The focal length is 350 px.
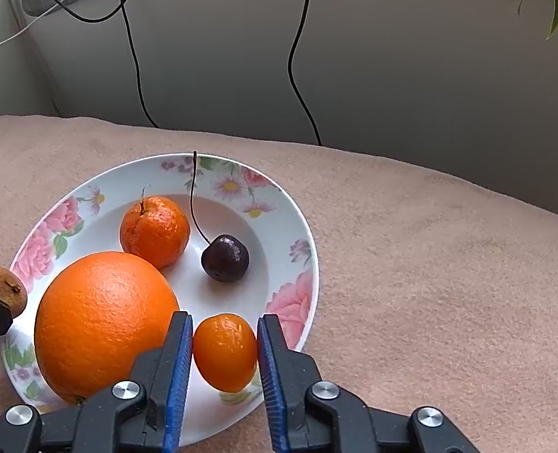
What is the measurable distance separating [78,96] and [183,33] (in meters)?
0.273

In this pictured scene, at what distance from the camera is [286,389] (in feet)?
0.264

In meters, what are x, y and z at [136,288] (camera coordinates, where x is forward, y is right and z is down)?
(0.123, -0.053, 0.023)

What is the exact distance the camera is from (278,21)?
0.322 m

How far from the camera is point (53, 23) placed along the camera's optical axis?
39.1 centimetres

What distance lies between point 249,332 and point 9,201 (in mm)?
277

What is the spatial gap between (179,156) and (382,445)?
0.659 ft

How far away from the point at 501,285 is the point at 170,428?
0.658 feet

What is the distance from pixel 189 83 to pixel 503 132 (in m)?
0.383

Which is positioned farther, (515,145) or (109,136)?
(515,145)

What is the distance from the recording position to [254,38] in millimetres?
342

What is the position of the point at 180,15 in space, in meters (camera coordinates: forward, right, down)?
(0.341, -0.104, -0.247)

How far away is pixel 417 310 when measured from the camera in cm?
17.8

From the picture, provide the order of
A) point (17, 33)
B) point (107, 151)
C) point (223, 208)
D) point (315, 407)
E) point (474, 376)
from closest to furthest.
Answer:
1. point (315, 407)
2. point (474, 376)
3. point (223, 208)
4. point (107, 151)
5. point (17, 33)

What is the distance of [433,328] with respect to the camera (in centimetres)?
17.1

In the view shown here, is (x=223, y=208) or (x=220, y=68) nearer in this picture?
(x=223, y=208)

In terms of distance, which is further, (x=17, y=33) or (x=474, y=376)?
(x=17, y=33)

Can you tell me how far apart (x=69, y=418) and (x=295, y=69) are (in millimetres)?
371

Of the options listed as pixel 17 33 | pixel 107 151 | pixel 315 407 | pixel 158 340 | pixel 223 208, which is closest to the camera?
pixel 315 407

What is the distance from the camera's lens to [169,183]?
0.714ft

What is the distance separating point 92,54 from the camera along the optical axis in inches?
16.50

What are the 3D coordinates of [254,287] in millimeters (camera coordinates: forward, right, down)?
(176, -12, 31)

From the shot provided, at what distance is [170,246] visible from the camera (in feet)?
0.593
